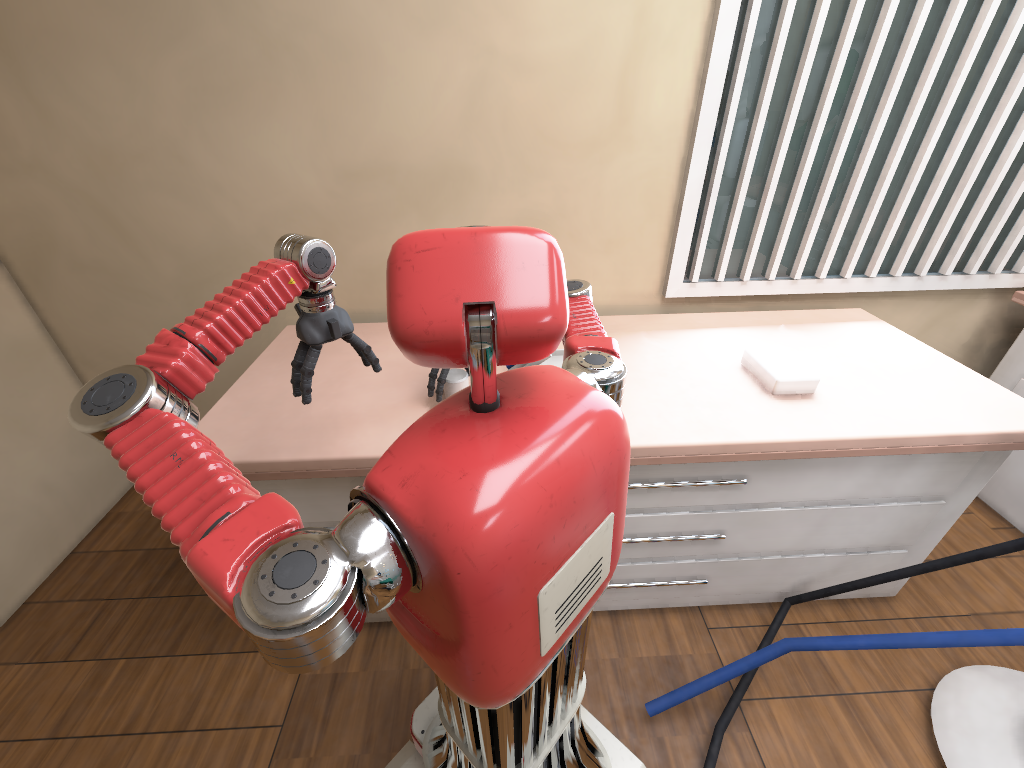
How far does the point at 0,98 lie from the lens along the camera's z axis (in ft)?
4.445

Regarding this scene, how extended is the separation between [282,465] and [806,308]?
81.47 inches

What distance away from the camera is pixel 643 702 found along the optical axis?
4.439ft

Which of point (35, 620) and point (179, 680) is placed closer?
point (179, 680)

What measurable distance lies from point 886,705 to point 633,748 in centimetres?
81.0

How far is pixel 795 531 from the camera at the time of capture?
137.4 centimetres

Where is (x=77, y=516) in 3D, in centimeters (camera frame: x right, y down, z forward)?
(-187.8, 57.3, 187.5)

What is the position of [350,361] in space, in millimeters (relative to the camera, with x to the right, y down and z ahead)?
(-549, -76, 1474)

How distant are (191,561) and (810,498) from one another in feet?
4.903

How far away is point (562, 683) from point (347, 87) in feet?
5.546

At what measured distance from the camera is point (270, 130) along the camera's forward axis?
1.431 m

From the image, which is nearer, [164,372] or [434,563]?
[434,563]

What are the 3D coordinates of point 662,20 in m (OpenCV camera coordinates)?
(0.458, -1.107, 1.321)

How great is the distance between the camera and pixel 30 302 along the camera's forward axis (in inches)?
67.28

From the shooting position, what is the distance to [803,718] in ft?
4.306

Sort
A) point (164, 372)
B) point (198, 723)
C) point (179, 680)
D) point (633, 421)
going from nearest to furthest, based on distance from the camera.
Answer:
point (164, 372), point (633, 421), point (198, 723), point (179, 680)

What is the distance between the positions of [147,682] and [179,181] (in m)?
1.680

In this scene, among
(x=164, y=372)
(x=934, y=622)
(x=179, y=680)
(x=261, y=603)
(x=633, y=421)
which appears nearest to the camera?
(x=261, y=603)

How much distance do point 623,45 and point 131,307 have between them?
2.052 m

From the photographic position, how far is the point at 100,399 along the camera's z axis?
0.511m

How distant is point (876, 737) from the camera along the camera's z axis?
127.1cm

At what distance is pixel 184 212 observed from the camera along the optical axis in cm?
155.6

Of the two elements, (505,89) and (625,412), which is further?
(505,89)
